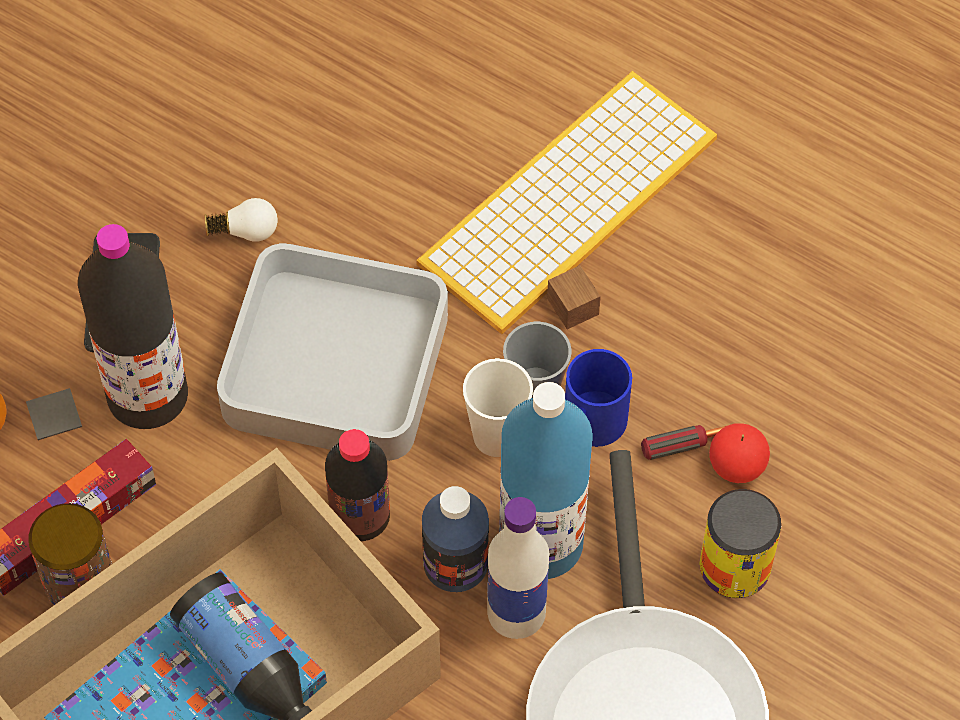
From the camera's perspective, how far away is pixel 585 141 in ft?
9.503

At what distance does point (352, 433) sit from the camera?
2.545 meters

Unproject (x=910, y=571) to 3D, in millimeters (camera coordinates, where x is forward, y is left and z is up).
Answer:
(2647, -447, -219)

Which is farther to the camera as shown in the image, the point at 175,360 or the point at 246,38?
the point at 246,38

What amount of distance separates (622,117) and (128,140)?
1.854 feet

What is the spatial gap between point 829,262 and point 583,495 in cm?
48.9

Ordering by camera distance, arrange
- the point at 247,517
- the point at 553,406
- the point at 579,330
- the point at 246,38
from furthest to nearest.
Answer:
the point at 246,38 → the point at 579,330 → the point at 247,517 → the point at 553,406

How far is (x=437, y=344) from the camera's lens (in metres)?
2.753

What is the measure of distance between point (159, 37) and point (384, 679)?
2.963 ft

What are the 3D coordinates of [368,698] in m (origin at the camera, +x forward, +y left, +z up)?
(2.485, 0.109, -0.330)

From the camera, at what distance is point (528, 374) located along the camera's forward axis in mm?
2759

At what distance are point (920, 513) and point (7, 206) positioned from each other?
3.497ft

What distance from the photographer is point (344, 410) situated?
273.7 cm

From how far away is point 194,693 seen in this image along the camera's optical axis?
2.544 meters

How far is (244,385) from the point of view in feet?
9.030

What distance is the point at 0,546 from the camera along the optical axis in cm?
261.2

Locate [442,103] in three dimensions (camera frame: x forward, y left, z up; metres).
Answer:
(2.943, 0.043, 0.296)

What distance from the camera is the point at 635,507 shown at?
8.603 ft

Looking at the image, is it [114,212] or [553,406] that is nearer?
[553,406]

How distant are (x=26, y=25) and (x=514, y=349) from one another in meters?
0.740

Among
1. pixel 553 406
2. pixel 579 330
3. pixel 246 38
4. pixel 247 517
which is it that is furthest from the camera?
pixel 246 38

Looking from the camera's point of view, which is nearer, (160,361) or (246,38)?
(160,361)

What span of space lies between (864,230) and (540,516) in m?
0.587
